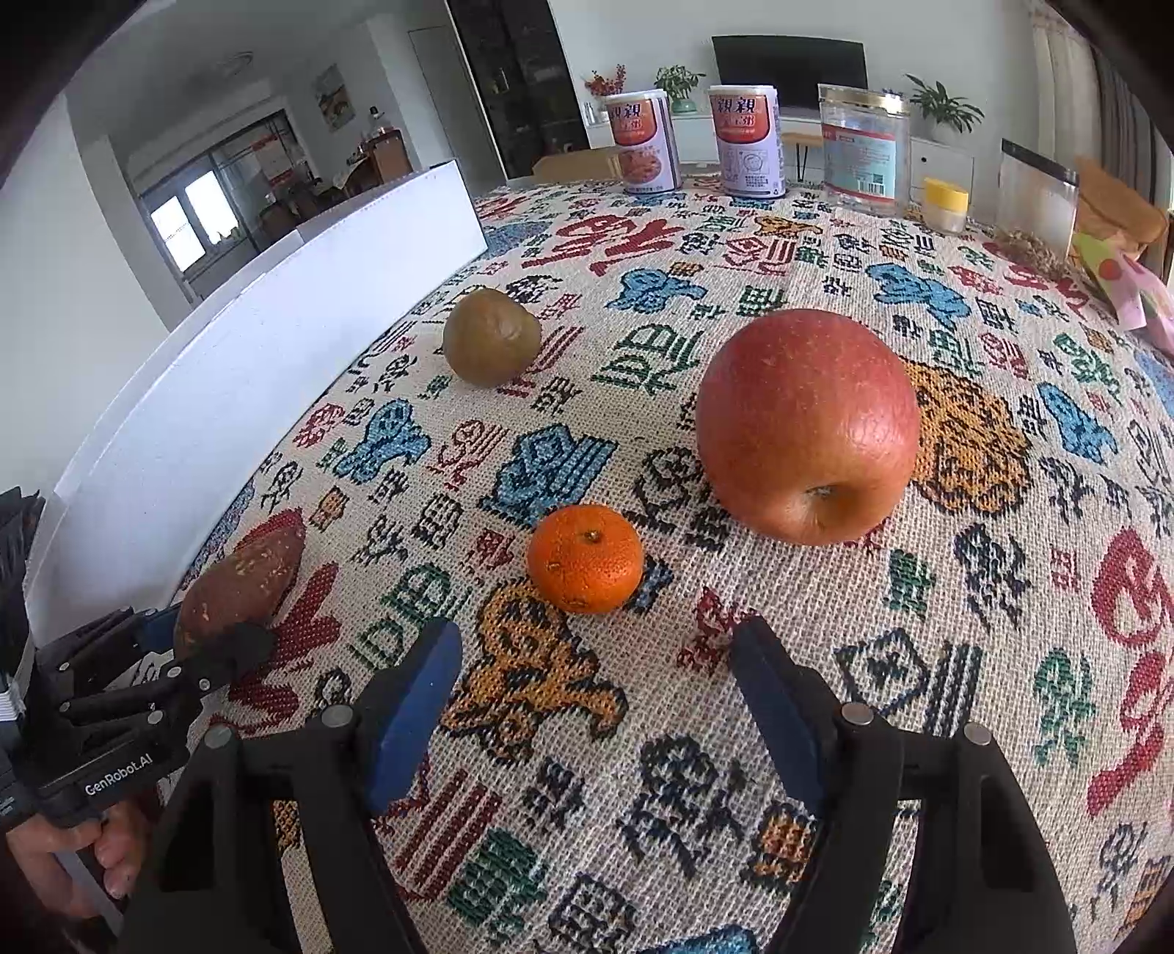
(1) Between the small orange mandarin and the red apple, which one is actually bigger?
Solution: the red apple
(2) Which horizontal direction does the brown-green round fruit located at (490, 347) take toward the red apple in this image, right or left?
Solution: right
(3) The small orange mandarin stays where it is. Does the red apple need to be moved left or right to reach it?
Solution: left
